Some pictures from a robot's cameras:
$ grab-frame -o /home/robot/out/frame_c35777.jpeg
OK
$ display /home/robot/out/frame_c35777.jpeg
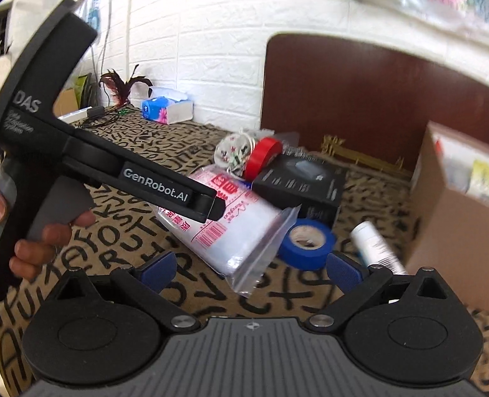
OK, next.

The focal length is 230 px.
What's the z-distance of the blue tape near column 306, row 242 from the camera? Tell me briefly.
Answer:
22.2 centimetres or so.
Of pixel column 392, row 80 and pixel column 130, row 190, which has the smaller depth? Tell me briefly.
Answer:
Going with pixel column 130, row 190.
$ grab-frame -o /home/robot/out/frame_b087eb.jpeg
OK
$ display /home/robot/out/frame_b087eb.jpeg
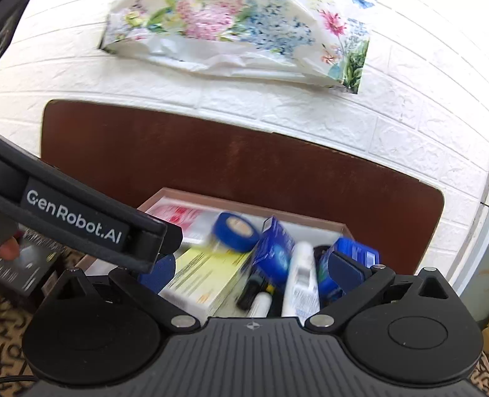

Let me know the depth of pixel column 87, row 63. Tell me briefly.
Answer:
About 33.0 centimetres from the camera.
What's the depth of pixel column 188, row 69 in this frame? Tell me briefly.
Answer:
Around 32.1 centimetres.
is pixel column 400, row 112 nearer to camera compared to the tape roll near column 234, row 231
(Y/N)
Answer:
N
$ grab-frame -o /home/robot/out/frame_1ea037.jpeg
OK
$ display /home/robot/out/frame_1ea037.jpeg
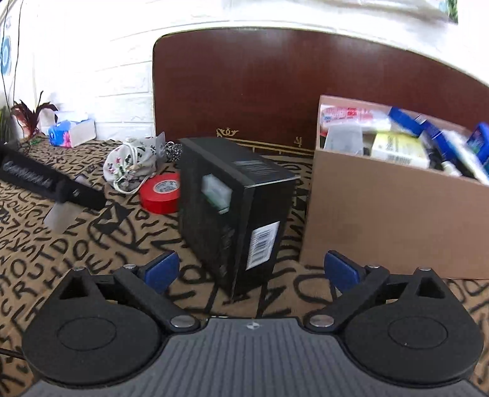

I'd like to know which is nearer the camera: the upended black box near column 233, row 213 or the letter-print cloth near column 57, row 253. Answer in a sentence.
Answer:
The closer one is the upended black box.
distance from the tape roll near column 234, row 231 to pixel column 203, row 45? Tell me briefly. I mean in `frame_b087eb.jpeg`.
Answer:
Straight line: 27.2 centimetres.
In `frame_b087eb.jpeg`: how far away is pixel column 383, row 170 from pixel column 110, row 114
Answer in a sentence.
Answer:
The distance is about 47.2 centimetres.
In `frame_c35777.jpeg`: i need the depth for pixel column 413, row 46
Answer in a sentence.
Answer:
It's 27.5 centimetres away.
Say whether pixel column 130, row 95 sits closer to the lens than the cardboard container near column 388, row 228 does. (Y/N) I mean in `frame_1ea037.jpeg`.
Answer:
N
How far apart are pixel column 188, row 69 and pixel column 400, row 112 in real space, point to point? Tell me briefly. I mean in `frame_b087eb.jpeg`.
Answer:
About 37.5 centimetres.
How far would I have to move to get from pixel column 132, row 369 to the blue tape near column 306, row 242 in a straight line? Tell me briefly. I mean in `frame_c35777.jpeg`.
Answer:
Around 20.4 centimetres.
